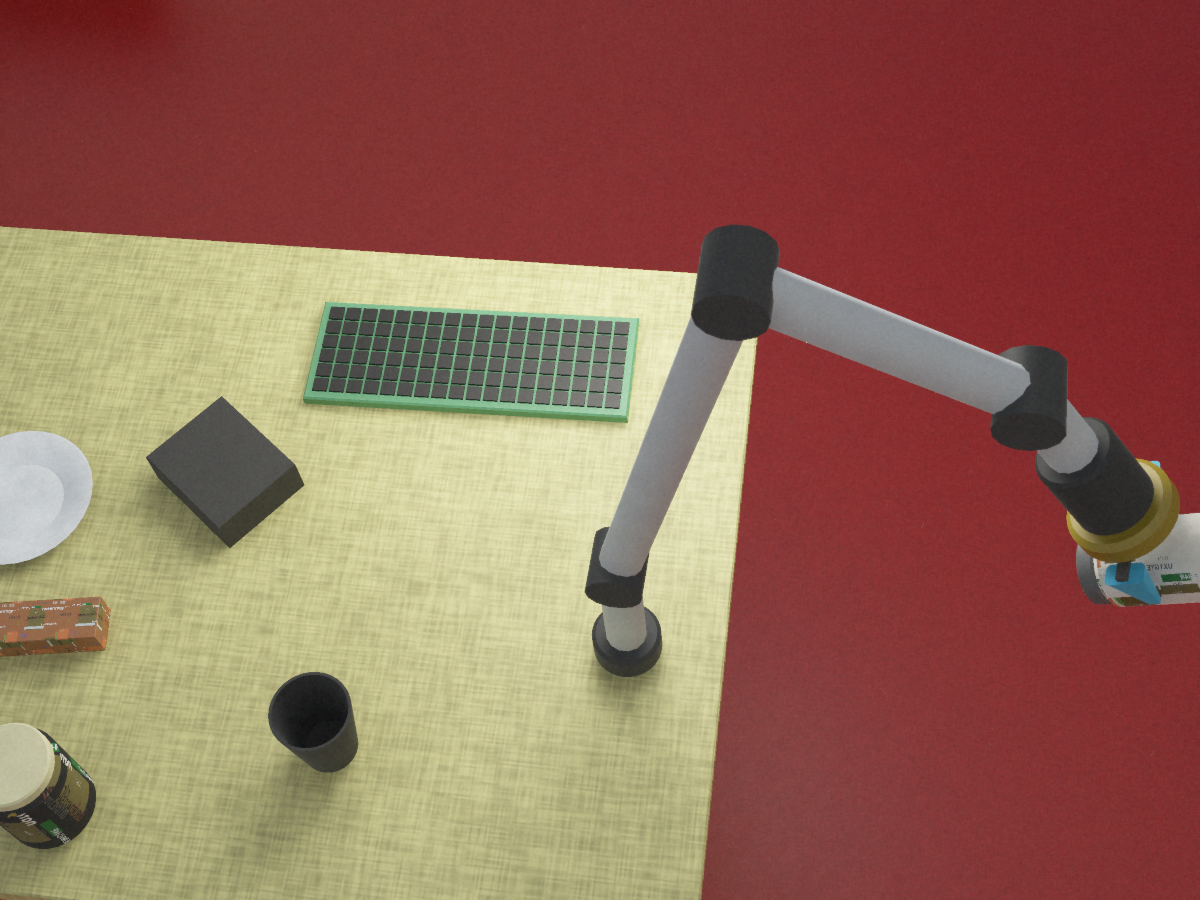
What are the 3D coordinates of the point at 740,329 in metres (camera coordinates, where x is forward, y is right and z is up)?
(1.082, 0.092, 0.079)

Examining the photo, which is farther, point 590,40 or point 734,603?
point 590,40

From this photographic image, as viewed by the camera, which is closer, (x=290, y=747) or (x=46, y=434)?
(x=290, y=747)

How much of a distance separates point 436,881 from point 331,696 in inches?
7.92

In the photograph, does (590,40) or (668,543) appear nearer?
(668,543)

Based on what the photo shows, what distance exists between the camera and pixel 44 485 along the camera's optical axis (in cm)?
178.2

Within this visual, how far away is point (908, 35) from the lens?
3099 mm

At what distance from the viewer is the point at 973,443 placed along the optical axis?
104.40 inches

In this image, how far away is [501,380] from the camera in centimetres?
179.9

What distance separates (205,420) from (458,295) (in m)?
0.320

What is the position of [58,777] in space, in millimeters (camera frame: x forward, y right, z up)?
(1507, -495, -299)

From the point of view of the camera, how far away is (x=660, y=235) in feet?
9.523

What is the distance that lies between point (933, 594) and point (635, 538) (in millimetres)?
1240

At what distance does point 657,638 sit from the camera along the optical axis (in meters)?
1.612

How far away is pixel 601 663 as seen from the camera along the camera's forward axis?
162.6cm

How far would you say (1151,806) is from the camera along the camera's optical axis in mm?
2338

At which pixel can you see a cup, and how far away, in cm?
[315,721], 161.6 cm

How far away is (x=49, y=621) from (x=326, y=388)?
0.378m
